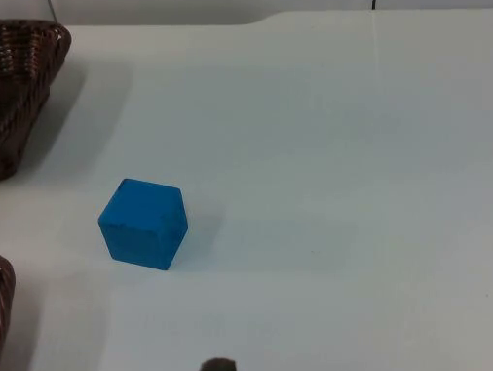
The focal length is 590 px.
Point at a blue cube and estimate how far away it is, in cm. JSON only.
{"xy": [143, 225], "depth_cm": 44.8}
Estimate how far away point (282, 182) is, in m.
0.539
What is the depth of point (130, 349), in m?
0.435
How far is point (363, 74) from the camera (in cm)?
63.8
